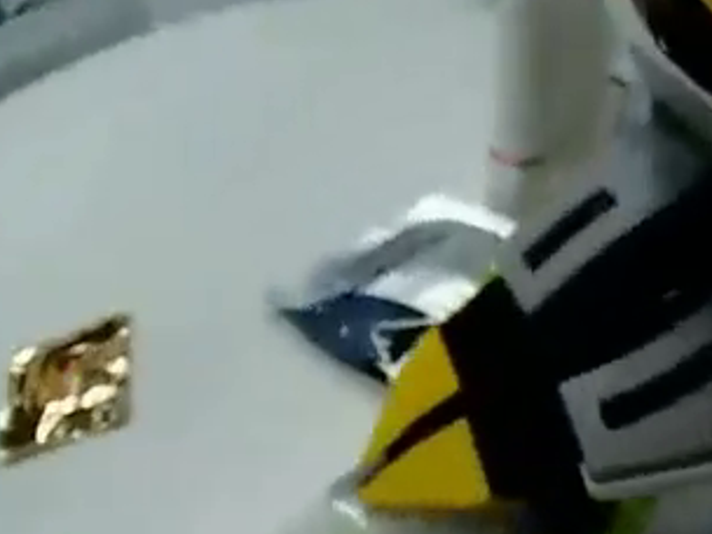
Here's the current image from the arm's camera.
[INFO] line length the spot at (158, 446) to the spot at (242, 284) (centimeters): 8.4
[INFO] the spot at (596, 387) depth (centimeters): 8.7
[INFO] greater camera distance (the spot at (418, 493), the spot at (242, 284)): spot at (242, 284)
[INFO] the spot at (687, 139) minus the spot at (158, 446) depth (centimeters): -6.6
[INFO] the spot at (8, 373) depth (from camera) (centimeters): 18.6
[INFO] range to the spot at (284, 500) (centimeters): 13.6
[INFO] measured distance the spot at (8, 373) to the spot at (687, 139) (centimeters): 26.1
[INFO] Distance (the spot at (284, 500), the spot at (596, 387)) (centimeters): 9.6
